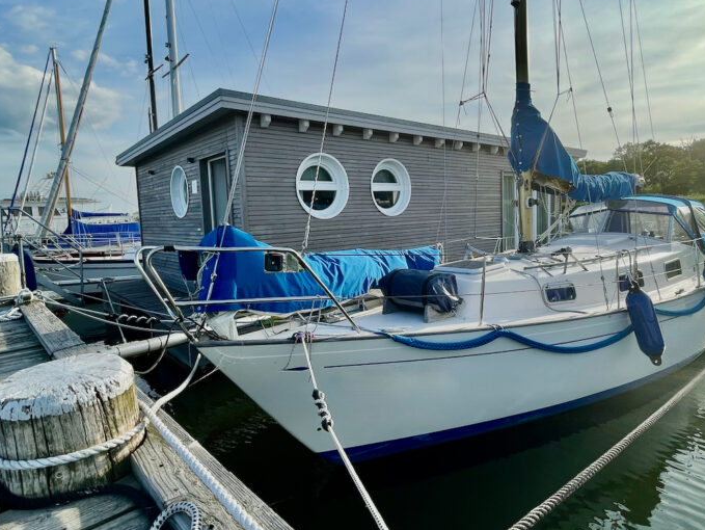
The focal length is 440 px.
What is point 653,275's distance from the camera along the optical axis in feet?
19.0

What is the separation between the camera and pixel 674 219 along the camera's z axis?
6.61 metres

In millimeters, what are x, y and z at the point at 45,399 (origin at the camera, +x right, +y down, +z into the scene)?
(-1263, 548, 1929)

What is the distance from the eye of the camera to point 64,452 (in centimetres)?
199

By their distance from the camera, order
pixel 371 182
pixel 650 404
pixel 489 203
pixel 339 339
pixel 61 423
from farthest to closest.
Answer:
pixel 489 203, pixel 371 182, pixel 650 404, pixel 339 339, pixel 61 423

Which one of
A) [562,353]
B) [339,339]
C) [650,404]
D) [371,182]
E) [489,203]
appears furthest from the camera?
[489,203]

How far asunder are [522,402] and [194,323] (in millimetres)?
3354

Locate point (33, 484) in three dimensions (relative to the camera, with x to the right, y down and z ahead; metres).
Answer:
(-1.36, 0.94, 2.03)

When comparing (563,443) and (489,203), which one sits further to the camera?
(489,203)

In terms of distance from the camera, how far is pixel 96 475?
209 centimetres

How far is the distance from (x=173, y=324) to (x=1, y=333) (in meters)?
3.10

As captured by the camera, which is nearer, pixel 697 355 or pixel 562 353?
pixel 562 353

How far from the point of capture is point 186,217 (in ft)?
31.8

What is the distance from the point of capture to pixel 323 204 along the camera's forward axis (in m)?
8.45

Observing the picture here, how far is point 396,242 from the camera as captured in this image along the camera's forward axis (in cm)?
932

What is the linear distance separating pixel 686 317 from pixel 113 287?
10988 millimetres

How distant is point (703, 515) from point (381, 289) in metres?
3.61

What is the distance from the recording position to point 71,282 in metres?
10.8

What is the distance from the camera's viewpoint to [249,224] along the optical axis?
24.5ft

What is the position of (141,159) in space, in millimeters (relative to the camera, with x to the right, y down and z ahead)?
(-5252, -2688, 11329)

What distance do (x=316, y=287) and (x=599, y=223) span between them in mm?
4838

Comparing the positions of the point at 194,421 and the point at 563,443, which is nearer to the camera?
the point at 563,443

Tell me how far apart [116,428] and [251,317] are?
8.76 ft
